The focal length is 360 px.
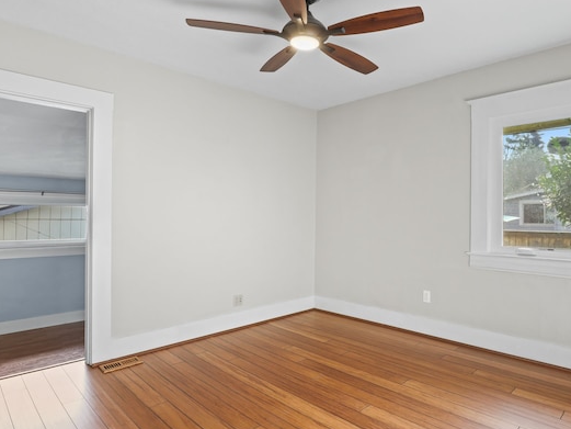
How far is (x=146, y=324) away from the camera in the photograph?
10.9ft

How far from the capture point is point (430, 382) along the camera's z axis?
8.40 feet

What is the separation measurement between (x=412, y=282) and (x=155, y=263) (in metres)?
2.58

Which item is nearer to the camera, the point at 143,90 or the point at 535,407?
the point at 535,407

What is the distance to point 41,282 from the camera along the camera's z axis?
476cm

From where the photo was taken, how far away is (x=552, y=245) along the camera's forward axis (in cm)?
288

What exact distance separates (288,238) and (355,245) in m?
0.83

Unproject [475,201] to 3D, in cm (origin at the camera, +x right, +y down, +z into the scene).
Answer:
(178, -12, 326)

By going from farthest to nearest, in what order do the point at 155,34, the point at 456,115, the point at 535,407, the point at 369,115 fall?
the point at 369,115
the point at 456,115
the point at 155,34
the point at 535,407

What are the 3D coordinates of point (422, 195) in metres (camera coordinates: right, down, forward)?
(1.43, -0.19, 3.67)

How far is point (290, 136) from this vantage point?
4.54 m

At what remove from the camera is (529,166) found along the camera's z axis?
302 centimetres

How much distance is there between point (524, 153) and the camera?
3058mm

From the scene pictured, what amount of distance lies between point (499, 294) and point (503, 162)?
1193 mm

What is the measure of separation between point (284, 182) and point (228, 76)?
138 cm

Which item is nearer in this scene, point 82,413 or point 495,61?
point 82,413

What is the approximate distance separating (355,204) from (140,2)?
9.40 ft

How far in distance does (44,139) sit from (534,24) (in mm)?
4681

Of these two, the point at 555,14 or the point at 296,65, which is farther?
the point at 296,65

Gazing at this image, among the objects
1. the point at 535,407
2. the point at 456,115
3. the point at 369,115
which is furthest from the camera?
the point at 369,115

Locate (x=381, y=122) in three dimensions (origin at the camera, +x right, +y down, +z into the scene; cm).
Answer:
(110, -104, 405)

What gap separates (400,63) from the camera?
322cm

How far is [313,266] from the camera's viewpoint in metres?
4.78
